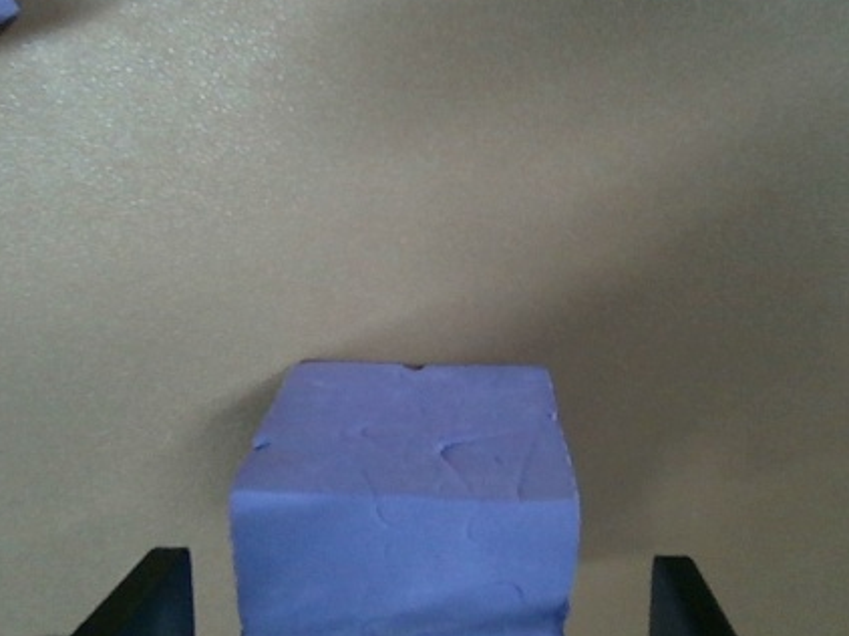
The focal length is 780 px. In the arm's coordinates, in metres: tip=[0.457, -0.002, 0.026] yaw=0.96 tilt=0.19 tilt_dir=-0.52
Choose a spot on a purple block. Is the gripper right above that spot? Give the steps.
Purple block: at (409, 514)
Where the gripper would land: (422, 595)
Offset right in the image ≈ 0.000 m
Offset up in the image ≈ 0.033 m
Image right, in the arm's axes = (cos(yaw), sin(yaw)) = (cos(0.96), sin(0.96)) = (0.574, 0.819)
Image up, in the arm's axes = (-sin(yaw), cos(yaw)) = (-0.819, 0.574)
Move = offset right × image right + offset up × image up = 0.000 × (0.574, 0.819) + 0.033 × (-0.819, 0.574) = (-0.027, 0.019) m
Goal = tip + move = (0.457, -0.002) + (-0.027, 0.019) = (0.430, 0.017) m
Length of the move = √((-0.027)² + 0.019²) = 0.033 m
Lined up (within 0.02 m)? 0.033 ≥ 0.02, so no
